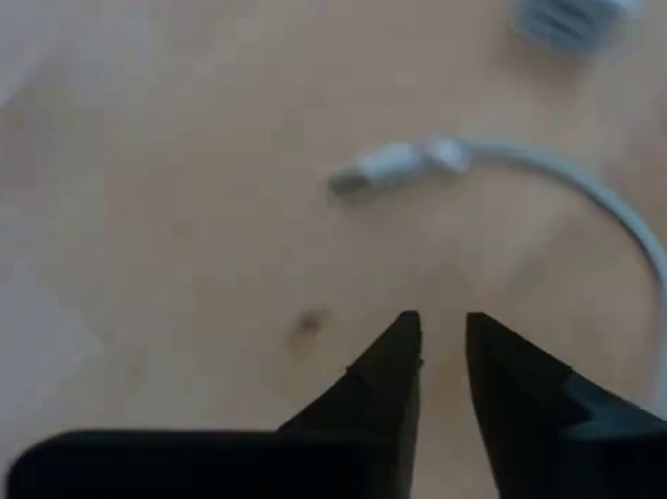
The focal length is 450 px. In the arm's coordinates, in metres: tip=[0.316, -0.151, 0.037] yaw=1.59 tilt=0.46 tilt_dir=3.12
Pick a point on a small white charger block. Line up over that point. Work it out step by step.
Small white charger block: at (564, 21)
Going straight down, the gripper lands at: (425, 321)
Error right in the picture ≈ 0.043 m
Error up in the picture ≈ 0.093 m
Picture right, in the arm's axes = (cos(yaw), sin(yaw)) = (cos(1.59), sin(1.59)) = (-0.019, 1.000)
Picture up, in the arm's axes = (-sin(yaw), cos(yaw)) = (-1.000, -0.019)
Move = error right · picture right + error up · picture up = 0.043 · (-0.019, 1.000) + 0.093 · (-1.000, -0.019) = (-0.094, 0.041) m
Goal = tip + move = (0.316, -0.151) + (-0.094, 0.041) = (0.222, -0.110) m
Length of the move = √((-0.094)² + 0.041²) = 0.103 m
Lined up before moving (within 0.02 m)? 0.103 ≥ 0.02, so no
